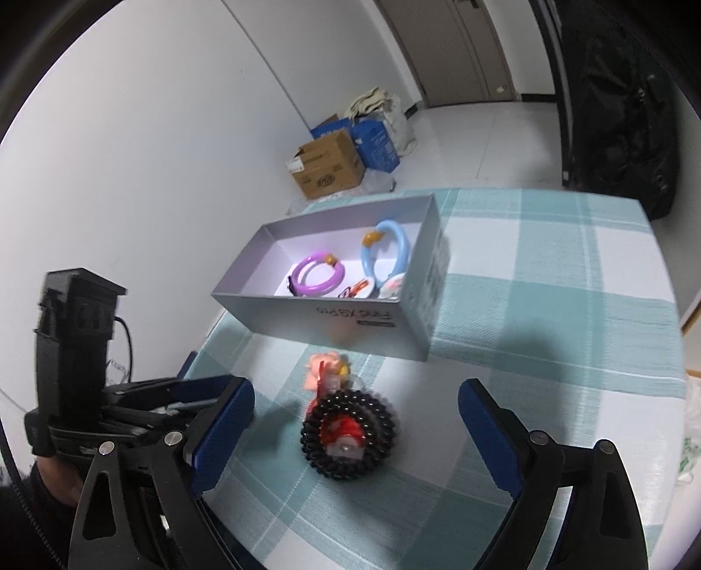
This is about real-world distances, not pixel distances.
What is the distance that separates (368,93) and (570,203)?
1.367 metres

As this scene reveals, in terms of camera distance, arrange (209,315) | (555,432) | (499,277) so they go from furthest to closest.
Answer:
(209,315)
(499,277)
(555,432)

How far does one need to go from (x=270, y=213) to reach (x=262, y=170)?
196mm

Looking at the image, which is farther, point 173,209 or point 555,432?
point 173,209

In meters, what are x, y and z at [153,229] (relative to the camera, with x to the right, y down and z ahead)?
(-0.693, -0.256, 0.703)

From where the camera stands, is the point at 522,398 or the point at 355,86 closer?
the point at 522,398

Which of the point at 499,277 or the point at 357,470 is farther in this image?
the point at 499,277

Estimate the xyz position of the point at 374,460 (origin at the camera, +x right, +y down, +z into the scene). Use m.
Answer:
(0.009, 0.083, 0.128)

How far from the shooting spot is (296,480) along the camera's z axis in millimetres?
147

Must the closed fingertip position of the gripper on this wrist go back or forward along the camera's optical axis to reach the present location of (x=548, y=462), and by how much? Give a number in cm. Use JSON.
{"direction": "back", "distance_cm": 7.7}

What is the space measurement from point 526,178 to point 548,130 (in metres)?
0.650

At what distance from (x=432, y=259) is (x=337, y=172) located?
3.248 ft

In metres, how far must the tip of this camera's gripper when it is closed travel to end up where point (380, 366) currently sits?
0.053

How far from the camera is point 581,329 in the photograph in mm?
126

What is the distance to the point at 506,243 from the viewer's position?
195 millimetres

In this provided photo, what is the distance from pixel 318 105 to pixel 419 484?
1.557 metres

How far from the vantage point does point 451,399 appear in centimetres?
14.4

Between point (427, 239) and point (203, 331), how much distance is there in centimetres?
101.7

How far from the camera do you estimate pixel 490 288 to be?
17.8 cm

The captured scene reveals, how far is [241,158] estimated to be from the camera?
2.963 feet

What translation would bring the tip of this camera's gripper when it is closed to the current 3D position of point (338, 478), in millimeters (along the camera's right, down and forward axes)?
(-13, 68, 9)

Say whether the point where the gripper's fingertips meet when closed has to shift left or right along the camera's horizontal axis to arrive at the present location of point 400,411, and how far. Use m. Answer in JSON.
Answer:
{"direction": "right", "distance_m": 0.025}

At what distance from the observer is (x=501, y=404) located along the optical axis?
127 millimetres

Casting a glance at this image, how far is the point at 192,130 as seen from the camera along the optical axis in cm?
70.5

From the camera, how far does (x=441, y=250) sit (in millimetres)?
188

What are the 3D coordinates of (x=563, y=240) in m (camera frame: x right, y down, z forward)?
(0.168, -0.053, 0.169)

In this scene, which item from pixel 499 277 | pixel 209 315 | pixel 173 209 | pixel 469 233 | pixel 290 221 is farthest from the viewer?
pixel 209 315
